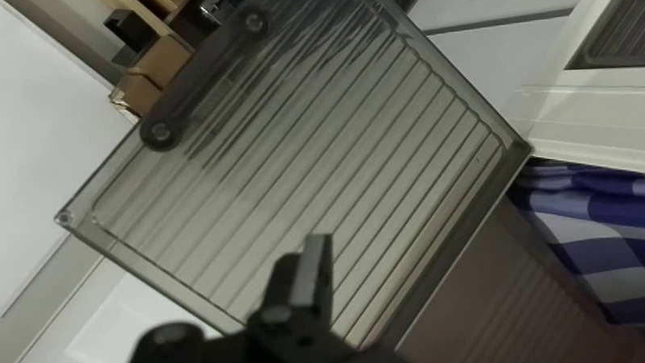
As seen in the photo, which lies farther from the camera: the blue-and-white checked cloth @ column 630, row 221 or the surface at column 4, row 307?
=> The surface at column 4, row 307 is farther.
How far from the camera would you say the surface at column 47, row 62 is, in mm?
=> Maybe 2384 millimeters.
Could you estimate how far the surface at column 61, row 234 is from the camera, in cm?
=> Approximately 247.0 centimeters.
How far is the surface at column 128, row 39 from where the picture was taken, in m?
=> Its depth is about 2.390 meters.
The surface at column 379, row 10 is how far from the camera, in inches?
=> About 13.7 inches from the camera.
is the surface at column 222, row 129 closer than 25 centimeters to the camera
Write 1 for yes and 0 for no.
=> 0
